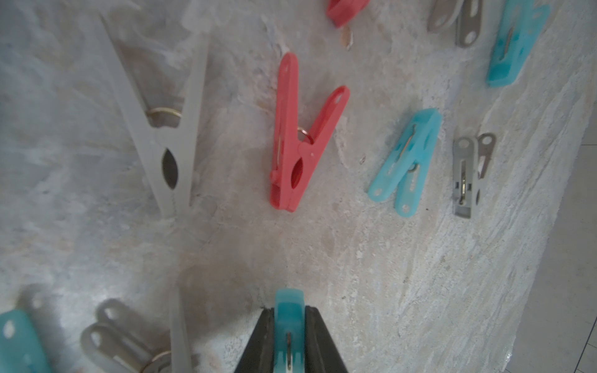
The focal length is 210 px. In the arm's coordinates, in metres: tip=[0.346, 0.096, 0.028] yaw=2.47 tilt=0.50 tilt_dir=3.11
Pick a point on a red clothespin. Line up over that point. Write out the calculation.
Red clothespin: pixel (297, 156)
Spot straight below the gripper: (290, 317)
Offset right in the picture ≈ 0.001 m
Offset up in the picture ≈ 0.067 m
Picture right, in the arm's axes = (cos(yaw), sin(yaw)) = (cos(2.47), sin(2.47)) = (-0.783, 0.622)
Picture up, in the arm's axes = (-sin(yaw), cos(yaw)) = (-0.622, -0.783)
Move = offset right * picture right + offset up * picture up = 0.001 * (-0.783, 0.622) + 0.067 * (-0.622, -0.783) = (-0.042, -0.052) m
New position = tip + move = (0.346, 0.096) + (-0.042, -0.052) = (0.304, 0.044) m
Length of the move = sqrt((-0.042)^2 + (-0.052)^2) = 0.067 m
Lined up before the move (within 0.02 m)? 0.067 >= 0.02, so no
